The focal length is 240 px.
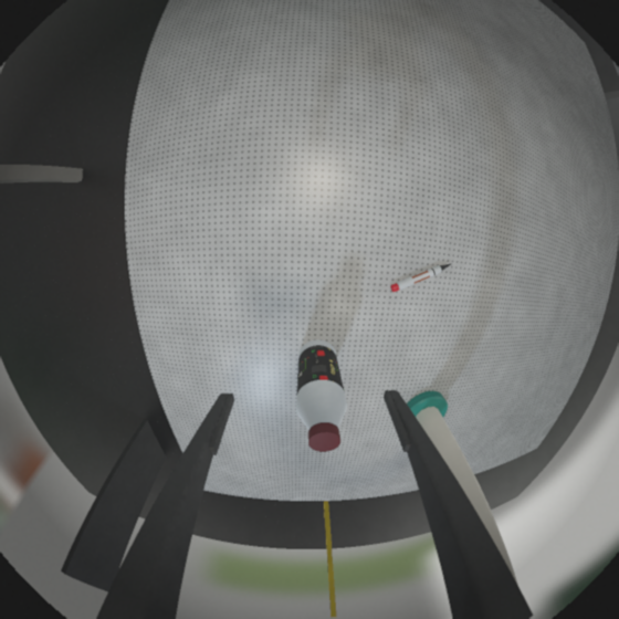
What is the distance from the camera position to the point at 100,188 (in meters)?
0.889

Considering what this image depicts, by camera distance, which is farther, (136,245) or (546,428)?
(546,428)

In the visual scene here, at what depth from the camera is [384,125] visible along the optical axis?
0.773ft

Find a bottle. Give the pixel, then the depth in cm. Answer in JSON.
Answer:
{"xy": [321, 395], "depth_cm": 22.9}

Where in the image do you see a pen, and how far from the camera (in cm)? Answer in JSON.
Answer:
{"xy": [418, 277], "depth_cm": 29.6}

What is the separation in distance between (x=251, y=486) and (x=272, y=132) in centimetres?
69.9

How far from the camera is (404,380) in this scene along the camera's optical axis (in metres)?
0.365

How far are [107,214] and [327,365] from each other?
143.9 centimetres

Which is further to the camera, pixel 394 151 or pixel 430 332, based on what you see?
pixel 430 332

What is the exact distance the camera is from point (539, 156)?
0.227m

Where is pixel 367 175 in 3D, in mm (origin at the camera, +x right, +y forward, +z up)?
(70, 260, 163)

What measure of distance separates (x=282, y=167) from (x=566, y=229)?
0.540 metres

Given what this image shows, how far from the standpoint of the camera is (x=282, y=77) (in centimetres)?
21.0

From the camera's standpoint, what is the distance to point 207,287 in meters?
0.306

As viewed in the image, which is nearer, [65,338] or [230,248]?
[230,248]

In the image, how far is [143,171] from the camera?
0.804ft

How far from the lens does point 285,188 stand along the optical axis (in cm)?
26.6

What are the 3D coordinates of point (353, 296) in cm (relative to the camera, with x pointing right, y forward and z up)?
(5.7, 31.4, 1.7)

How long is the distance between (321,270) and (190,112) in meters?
0.284
